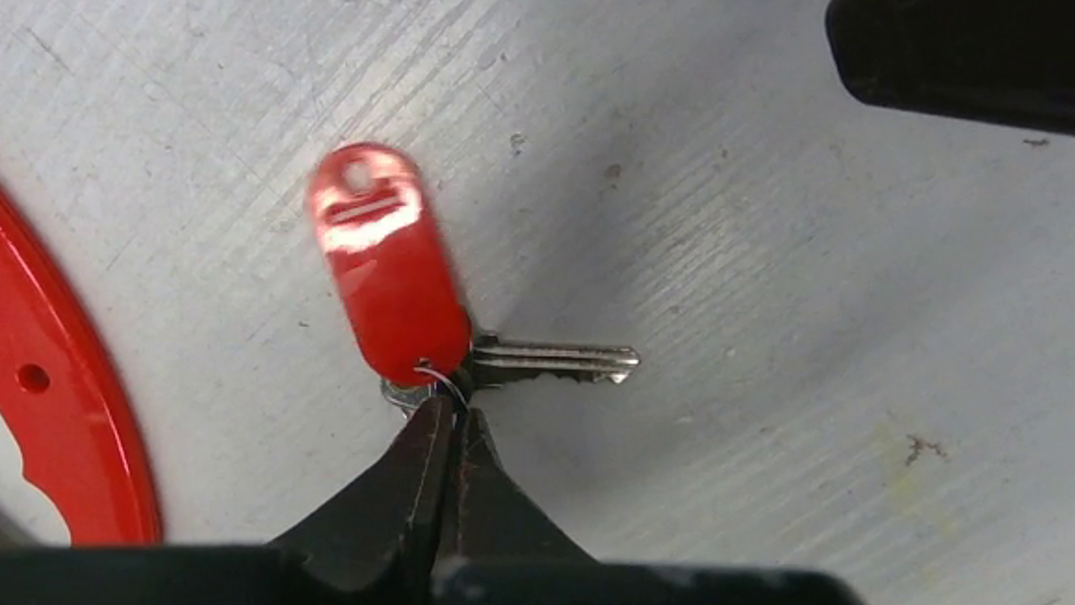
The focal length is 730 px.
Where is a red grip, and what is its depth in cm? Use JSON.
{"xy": [41, 362], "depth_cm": 15.6}
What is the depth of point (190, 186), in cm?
14.3
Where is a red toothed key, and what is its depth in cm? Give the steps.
Location: (366, 201)
Endpoints: (348, 148), (430, 383)
Apparent span = sqrt((430 - 348)**2 + (383 - 148)**2) = 249 px
Real span ~ 4.8 cm
Depth = focal length * real span / apparent span = 730 * 4.8 / 249 = 14.1 cm
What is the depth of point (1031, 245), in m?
0.130
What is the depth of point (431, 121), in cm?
13.3
